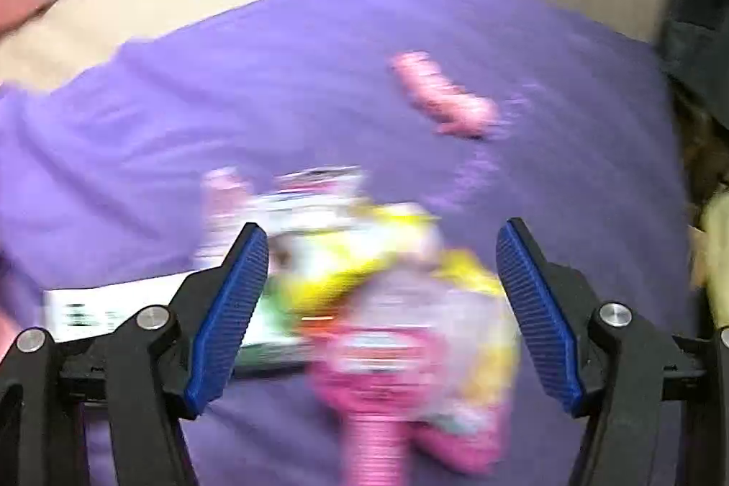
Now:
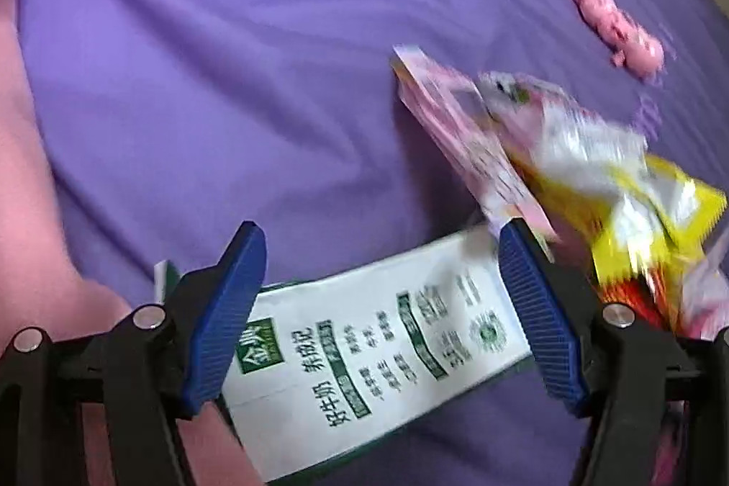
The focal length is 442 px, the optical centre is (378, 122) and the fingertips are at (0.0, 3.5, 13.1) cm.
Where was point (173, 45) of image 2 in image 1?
[77, 190]
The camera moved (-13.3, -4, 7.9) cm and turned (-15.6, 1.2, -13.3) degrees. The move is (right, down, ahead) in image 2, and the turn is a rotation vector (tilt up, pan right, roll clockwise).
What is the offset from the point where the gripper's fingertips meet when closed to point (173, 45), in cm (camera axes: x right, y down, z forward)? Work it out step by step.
Match in image 1: (77, 190)
Lens distortion: too large to triangulate
Depth by eye ≈ 18.1 cm
Right of the camera ≈ -9.2 cm
Down from the camera ≈ -3.5 cm
From the fingertips = (right, down, depth) - fingertips = (-9.2, -3.5, 18.1) - (0.0, 3.5, 13.1) = (-9.2, -7.0, 5.0) cm
Between the fingers? no
